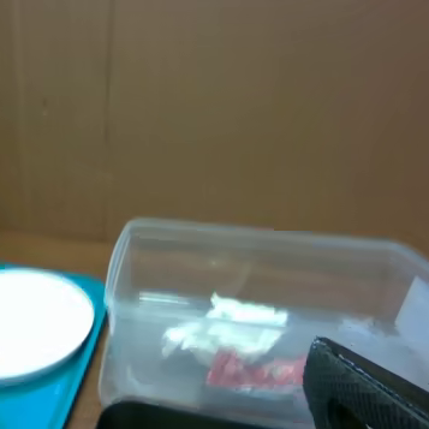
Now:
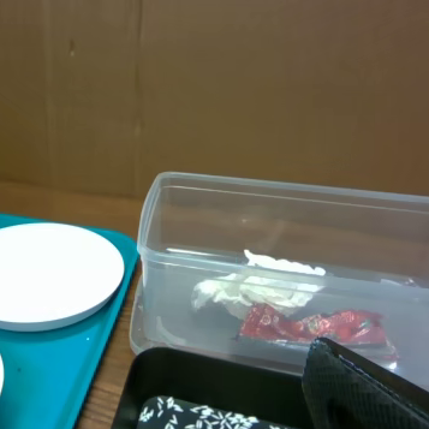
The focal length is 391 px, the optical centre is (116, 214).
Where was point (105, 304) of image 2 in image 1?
[74, 354]
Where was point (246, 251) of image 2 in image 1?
[214, 295]
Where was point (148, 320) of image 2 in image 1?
[117, 369]
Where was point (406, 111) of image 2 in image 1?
[356, 159]
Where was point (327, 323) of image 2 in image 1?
[290, 370]
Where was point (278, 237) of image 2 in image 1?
[245, 279]
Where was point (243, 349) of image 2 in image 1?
[209, 397]
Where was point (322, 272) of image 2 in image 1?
[284, 317]
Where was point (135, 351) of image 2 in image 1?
[103, 403]
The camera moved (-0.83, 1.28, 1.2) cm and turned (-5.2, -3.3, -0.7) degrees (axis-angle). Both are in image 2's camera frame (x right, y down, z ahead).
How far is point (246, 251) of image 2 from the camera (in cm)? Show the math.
Same point in image 1: (214, 295)
Lens distortion: small
Without the rotation = (214, 295) rotated by (5.2, 3.3, 0.7) degrees = (236, 261)
Shift in x = 236 - 246 = -10 px
Pixels from centre = 236 - 116 = 120 px
Depth = (focal length * move right - pixels from centre * move ahead) / shift = (391 * (-0.83) - 120 * 1.2) / (-10) = (-324.53 - 144) / (-10) = -468.53 / (-10) = 46.9 cm
